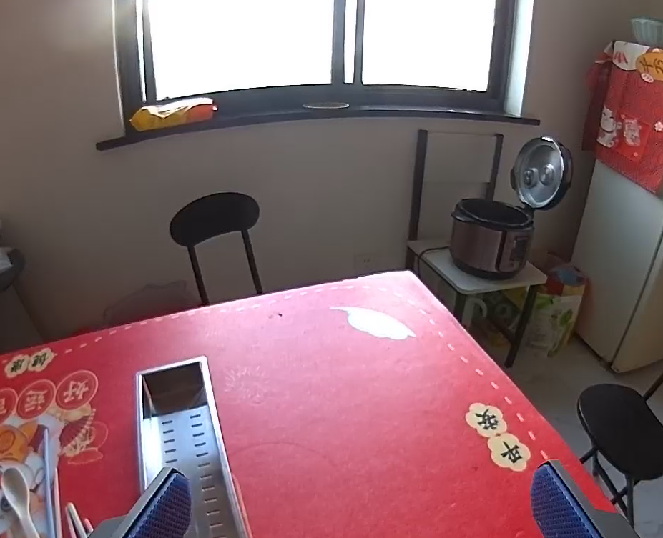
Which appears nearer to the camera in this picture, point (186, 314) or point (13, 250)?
point (186, 314)

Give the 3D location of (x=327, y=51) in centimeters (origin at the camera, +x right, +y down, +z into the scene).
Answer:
(-2.3, -76.0, 139.9)

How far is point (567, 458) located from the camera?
441 mm

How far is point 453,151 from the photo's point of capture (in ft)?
5.137

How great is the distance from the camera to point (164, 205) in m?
1.318

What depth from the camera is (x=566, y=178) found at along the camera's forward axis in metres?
1.297

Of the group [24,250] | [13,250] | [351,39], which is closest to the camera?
[13,250]

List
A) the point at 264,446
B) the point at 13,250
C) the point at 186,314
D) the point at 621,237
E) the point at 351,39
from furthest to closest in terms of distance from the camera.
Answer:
the point at 621,237 > the point at 351,39 > the point at 13,250 > the point at 186,314 > the point at 264,446

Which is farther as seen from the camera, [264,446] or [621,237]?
[621,237]

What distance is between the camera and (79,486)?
1.346ft

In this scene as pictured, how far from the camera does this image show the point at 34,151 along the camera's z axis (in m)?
1.092

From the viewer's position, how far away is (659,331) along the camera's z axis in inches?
60.48

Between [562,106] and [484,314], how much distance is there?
96.6cm

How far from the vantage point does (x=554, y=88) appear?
5.104 ft

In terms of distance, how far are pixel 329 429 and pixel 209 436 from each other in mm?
145

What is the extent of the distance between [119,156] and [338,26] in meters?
0.815

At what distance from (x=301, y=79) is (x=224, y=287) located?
76.6 centimetres

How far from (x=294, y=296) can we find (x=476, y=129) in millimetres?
1152

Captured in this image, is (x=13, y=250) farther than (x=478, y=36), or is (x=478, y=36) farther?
(x=478, y=36)

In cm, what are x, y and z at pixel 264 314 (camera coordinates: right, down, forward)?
(-10.9, 7.2, 70.8)

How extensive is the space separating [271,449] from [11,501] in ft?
1.109

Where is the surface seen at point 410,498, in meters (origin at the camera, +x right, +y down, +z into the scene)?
(0.081, 0.236, 0.410)

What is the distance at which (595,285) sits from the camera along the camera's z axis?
1.679 m
